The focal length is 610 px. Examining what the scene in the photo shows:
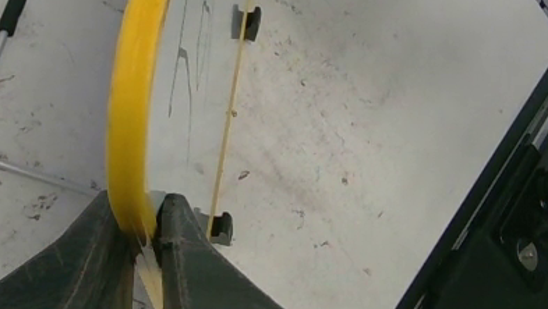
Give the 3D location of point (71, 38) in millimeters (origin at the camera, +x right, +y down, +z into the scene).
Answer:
(-126, -73, 362)

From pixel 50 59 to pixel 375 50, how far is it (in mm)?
300

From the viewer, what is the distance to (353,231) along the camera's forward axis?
0.47 m

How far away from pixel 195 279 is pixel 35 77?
289 mm

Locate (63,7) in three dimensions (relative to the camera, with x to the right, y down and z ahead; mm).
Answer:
(-133, -93, 363)

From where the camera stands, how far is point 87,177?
1.131 feet

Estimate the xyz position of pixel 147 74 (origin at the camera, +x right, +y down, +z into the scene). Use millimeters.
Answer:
(-20, -12, 91)

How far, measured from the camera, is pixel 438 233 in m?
0.54

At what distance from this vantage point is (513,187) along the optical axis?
614 mm

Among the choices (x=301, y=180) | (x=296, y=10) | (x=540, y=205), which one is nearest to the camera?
(x=301, y=180)

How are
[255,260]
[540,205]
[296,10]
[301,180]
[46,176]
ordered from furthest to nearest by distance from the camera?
[540,205] → [296,10] → [301,180] → [255,260] → [46,176]

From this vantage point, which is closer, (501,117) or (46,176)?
(46,176)

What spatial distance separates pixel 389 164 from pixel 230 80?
0.542 feet

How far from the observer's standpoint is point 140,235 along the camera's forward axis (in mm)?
113

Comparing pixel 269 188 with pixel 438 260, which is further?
pixel 438 260

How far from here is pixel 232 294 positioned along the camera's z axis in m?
0.09

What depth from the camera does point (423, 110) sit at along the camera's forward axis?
56.8 cm

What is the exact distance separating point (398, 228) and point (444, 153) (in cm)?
10.3

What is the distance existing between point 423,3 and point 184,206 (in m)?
0.54

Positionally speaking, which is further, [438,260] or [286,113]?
[438,260]

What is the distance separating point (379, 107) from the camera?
0.53 meters

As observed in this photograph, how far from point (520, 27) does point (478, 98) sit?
0.481ft

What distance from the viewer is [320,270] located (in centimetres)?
44.1
